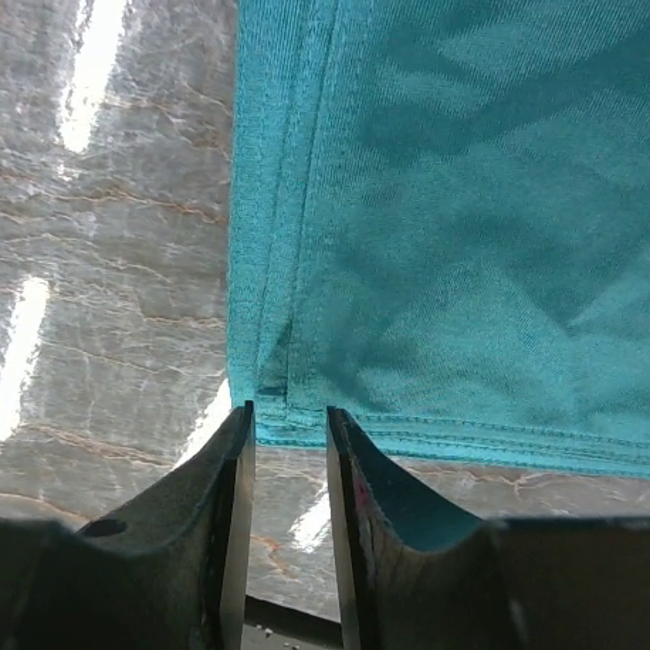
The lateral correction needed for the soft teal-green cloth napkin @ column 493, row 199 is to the right.
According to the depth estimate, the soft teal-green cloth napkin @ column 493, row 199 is 0.126 meters from the camera.
